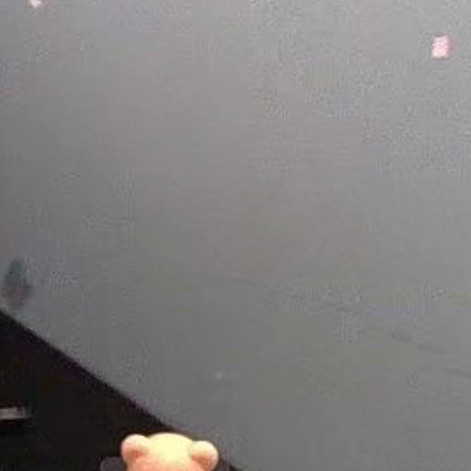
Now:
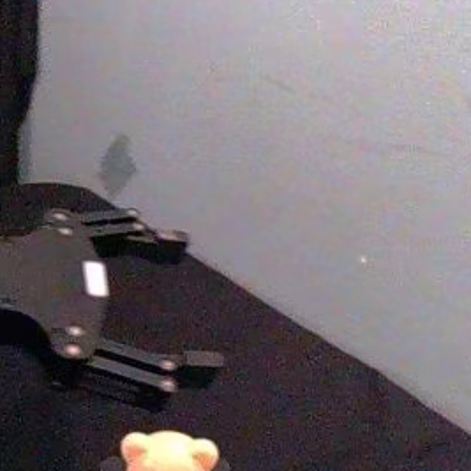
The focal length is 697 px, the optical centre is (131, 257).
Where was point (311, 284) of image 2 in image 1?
[184, 397]
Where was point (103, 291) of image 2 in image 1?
out of view
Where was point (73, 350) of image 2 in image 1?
out of view
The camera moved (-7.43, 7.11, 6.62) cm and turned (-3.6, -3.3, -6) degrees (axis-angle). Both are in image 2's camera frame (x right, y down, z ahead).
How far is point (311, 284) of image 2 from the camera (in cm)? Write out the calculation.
Same point in image 1: (184, 397)
Lens distortion: small
Corrected for the turn = (184, 397) rotated by (3.6, 3.3, 6) degrees = (211, 359)
Shift in x = 211 - 311 = -100 px
Pixels from centre = 211 - 131 = 80 px
Depth = (focal length * move right - pixels from centre * move ahead) / shift = (697 * (-7.43) - 80 * 6.62) / (-100) = (-5178.71 - 529.6) / (-100) = -5708.31 / (-100) = 57.1 cm
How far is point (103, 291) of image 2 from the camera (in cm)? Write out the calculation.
Same point in image 1: out of view, so can't triangulate
Estimated depth ≈ 30.7 cm
